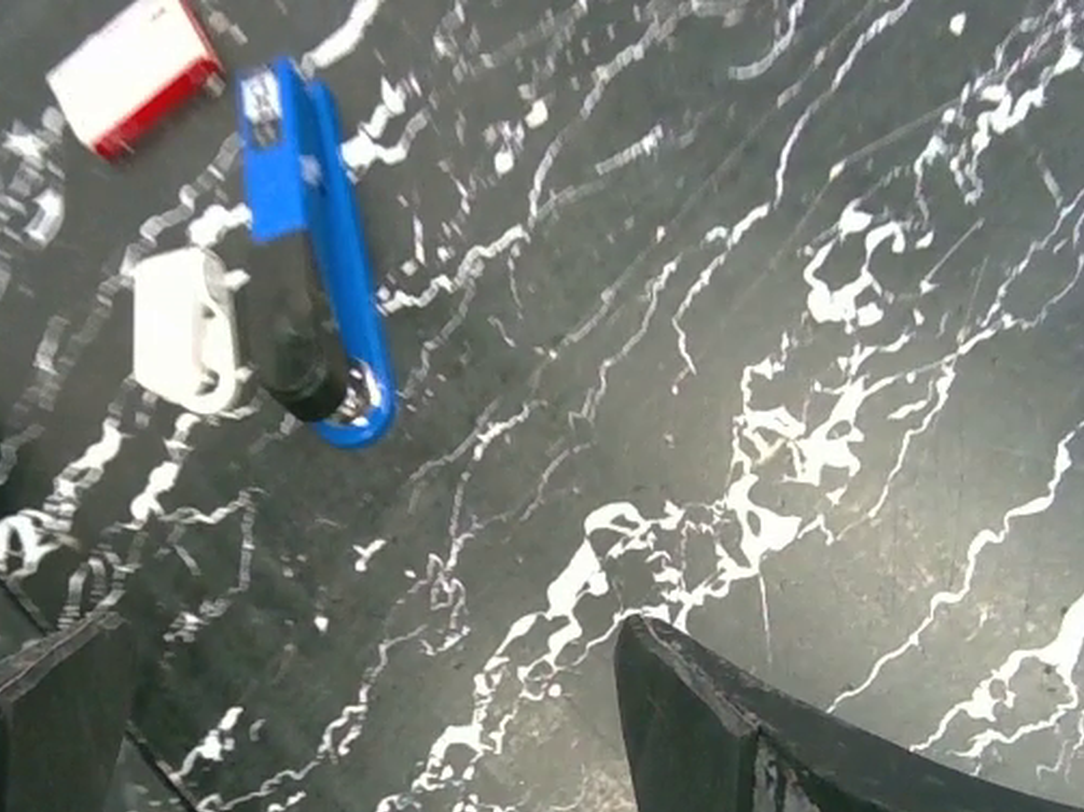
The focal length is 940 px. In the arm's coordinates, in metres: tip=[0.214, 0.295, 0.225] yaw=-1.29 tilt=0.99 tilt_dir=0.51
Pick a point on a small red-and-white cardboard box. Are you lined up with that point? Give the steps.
Small red-and-white cardboard box: pixel (139, 65)
Going straight down, the gripper lands at: (577, 616)
Offset right in the picture ≈ -0.180 m
Offset up in the picture ≈ 0.238 m
Picture right, in the arm's axes = (cos(yaw), sin(yaw)) = (cos(-1.29), sin(-1.29)) = (0.277, -0.961)
Picture up, in the arm's axes = (-sin(yaw), cos(yaw)) = (0.961, 0.277)
Move = offset right × picture right + offset up × picture up = -0.180 × (0.277, -0.961) + 0.238 × (0.961, 0.277) = (0.179, 0.239) m
Target = tip + move = (0.214, 0.295) + (0.179, 0.239) = (0.393, 0.534) m
Distance to move = √(0.179² + 0.239²) = 0.299 m
Lined up (within 0.02 m)? 0.299 ≥ 0.02, so no
